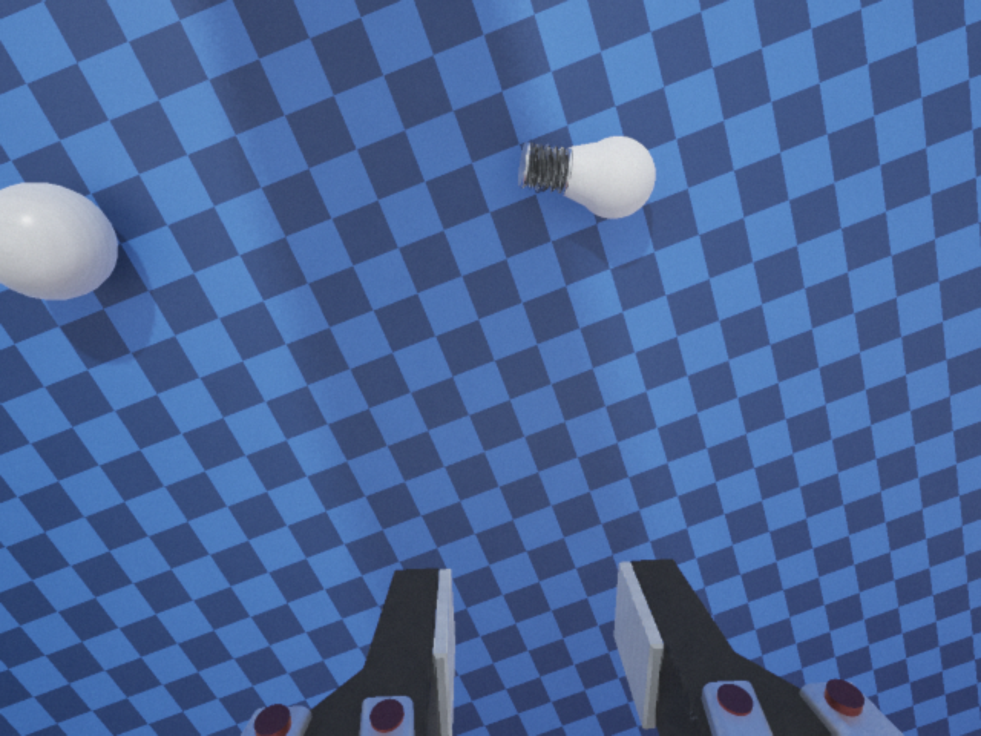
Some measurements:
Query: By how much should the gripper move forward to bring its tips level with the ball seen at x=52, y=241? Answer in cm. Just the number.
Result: 10.0
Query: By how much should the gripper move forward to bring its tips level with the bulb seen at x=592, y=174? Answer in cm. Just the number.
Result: 12.0
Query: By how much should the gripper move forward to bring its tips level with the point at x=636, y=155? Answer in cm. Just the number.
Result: 11.9
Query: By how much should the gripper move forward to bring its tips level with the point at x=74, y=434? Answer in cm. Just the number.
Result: 13.3
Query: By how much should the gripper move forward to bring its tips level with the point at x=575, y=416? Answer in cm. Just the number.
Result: 14.4
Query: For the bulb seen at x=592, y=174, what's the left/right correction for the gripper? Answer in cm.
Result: right: 3.1
